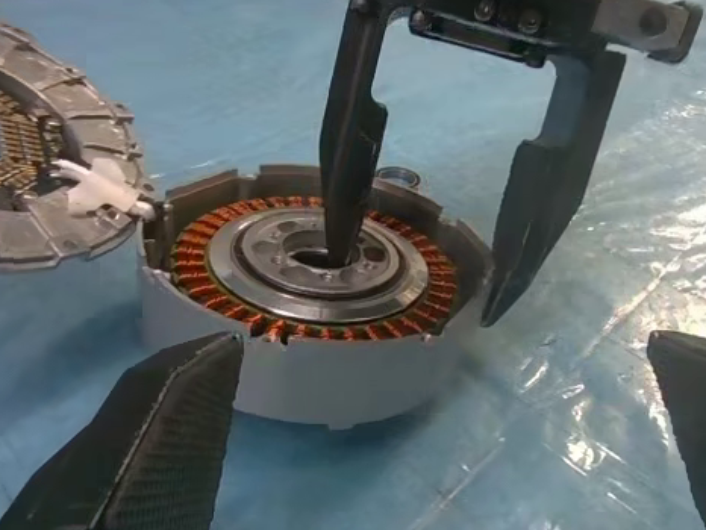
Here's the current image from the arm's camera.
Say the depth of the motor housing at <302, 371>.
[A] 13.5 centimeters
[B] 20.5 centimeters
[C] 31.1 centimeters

[A] 13.5 centimeters

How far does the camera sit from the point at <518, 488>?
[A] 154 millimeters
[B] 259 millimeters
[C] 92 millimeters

[A] 154 millimeters

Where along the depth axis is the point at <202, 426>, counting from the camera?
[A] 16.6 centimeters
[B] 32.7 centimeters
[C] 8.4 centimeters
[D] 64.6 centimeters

[C] 8.4 centimeters

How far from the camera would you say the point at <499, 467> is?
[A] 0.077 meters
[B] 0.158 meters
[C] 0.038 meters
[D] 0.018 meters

[B] 0.158 meters

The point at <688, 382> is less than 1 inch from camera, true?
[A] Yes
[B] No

[B] No

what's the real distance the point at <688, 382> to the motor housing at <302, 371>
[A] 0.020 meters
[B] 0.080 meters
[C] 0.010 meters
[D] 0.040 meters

[B] 0.080 meters

